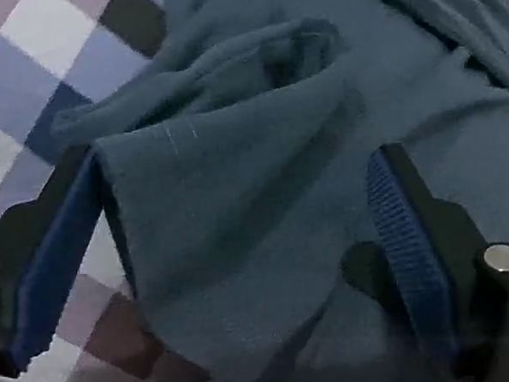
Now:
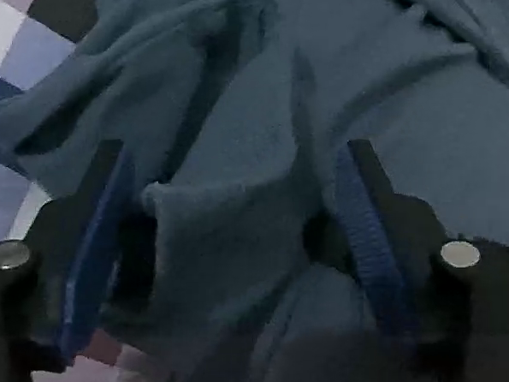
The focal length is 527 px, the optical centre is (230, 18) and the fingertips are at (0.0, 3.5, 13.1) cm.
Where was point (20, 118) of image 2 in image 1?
[95, 128]
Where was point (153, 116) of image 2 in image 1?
[227, 138]
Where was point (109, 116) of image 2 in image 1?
[186, 134]
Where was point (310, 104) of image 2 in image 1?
[363, 139]
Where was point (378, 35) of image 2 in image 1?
[426, 75]
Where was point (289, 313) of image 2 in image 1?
[327, 338]
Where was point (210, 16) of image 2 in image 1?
[279, 43]
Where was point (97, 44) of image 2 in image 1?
[176, 60]
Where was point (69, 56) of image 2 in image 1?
[144, 70]
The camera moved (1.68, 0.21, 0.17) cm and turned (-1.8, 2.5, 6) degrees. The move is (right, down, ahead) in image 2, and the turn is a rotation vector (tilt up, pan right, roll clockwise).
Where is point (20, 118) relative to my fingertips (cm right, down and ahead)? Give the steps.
Same point in image 1: (95, 128)
Lens distortion: too large to triangulate
Estimated depth ≈ 12.9 cm
Right of the camera ≈ -5.5 cm
Down from the camera ≈ 2.6 cm
From the fingertips = (right, down, depth) - fingertips = (-5.5, 2.6, 12.9) - (0.0, 3.5, 13.1) = (-5.5, -0.9, -0.2) cm
Would the fingertips close on that exact spot? no
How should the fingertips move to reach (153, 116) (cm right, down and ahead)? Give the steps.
Same point in image 1: (227, 138)
Lens distortion: small
Corrected for the turn = (227, 138) rotated by (1.8, -2.5, -6) degrees = (216, 122)
Parallax in x = 216 - 153 = 63 px
Pixels from centre = 216 - 230 = -14 px
Depth = (focal length × move right - pixels from centre × move ahead) / parallax = (527 × 1.68 - (-14) × 0.17) / 63 = (885.36 - (-2.38)) / 63 = 887.74 / 63 = 14.1 cm
Right of the camera = (x - centre x) × depth / focal length = (153 - 230) × 14.1 / 527 = -2.1 cm
Down from the camera = (y - centre y) × depth / focal length = (116 - 18) × 14.1 / 527 = 2.6 cm
From the fingertips = (right, down, depth) - fingertips = (-2.1, 2.6, 14.1) - (0.0, 3.5, 13.1) = (-2.1, -0.9, 1.0) cm
Would the fingertips close on that exact spot? maybe
